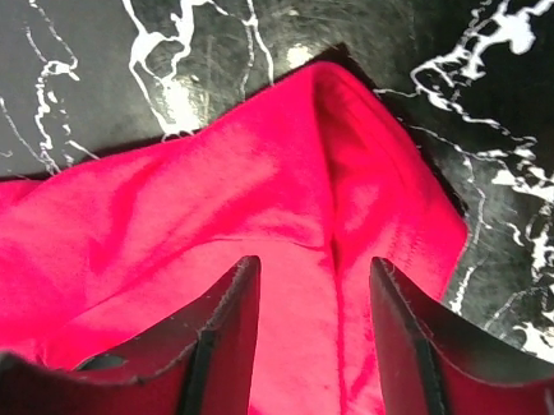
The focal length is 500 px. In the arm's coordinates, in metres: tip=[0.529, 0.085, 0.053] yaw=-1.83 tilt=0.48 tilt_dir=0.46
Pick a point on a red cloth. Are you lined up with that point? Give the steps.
Red cloth: at (49, 271)
Going straight down, the gripper lands at: (345, 209)
Offset right in the picture ≈ -0.159 m
Offset up in the picture ≈ -0.068 m
Picture right, in the arm's axes = (cos(yaw), sin(yaw)) = (cos(-1.83), sin(-1.83)) = (-0.256, -0.967)
Picture up, in the arm's axes = (-sin(yaw), cos(yaw)) = (0.967, -0.256)
Move = offset right · picture right + offset up · picture up = -0.159 · (-0.256, -0.967) + (-0.068) · (0.967, -0.256) = (-0.025, 0.171) m
New position = tip + move = (0.529, 0.085) + (-0.025, 0.171) = (0.504, 0.256) m
Distance to move = √((-0.025)² + 0.171²) = 0.173 m
Lined up (within 0.02 m)? 0.173 ≥ 0.02, so no
